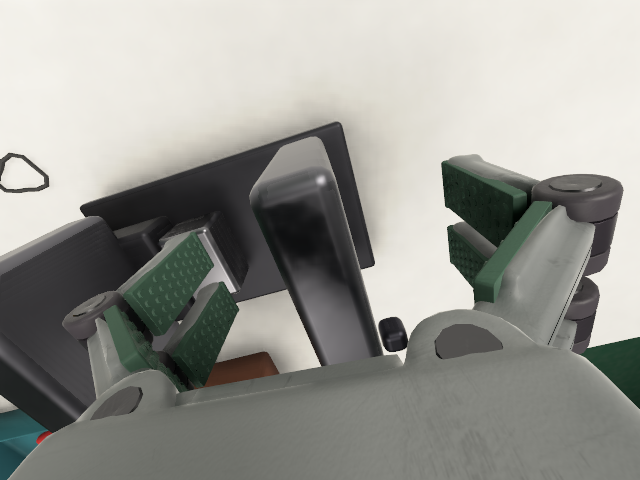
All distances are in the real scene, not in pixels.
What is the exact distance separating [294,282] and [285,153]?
62 millimetres

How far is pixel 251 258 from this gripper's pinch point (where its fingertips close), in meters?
0.13

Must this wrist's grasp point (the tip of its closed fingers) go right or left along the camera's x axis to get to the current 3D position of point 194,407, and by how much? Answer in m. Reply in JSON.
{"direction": "left", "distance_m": 0.021}

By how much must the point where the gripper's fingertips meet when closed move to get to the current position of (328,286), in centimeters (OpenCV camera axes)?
(0.1, 1.3, -3.6)

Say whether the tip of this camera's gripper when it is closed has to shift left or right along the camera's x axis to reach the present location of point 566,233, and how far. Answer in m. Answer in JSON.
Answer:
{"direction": "right", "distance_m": 0.050}

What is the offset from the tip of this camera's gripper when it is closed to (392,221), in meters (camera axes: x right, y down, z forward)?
(0.067, -0.021, 0.130)

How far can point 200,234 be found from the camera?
0.610 feet

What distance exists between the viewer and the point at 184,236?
4.75 inches

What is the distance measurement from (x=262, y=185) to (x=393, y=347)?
0.15m

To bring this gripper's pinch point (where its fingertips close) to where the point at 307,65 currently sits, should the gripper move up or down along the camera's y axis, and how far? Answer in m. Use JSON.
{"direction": "up", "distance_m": 0.133}

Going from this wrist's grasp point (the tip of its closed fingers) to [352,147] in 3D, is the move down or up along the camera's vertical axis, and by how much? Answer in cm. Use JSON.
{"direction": "up", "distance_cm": 8.1}

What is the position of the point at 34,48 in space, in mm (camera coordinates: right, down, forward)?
(-202, -135, 190)

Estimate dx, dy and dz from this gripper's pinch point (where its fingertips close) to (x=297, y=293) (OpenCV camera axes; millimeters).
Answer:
(-10, 16, -35)

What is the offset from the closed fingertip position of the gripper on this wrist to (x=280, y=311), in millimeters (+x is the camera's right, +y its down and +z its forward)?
(-47, 78, 175)

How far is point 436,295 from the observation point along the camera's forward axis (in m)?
0.30

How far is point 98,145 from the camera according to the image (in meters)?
0.22

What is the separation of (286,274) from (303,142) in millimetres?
79

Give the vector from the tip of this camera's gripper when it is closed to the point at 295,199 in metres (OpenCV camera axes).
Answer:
(-0.010, -0.015, -0.051)

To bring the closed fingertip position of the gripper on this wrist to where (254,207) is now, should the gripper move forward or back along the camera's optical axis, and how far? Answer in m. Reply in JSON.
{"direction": "back", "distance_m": 0.048}

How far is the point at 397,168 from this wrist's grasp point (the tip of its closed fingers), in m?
0.14
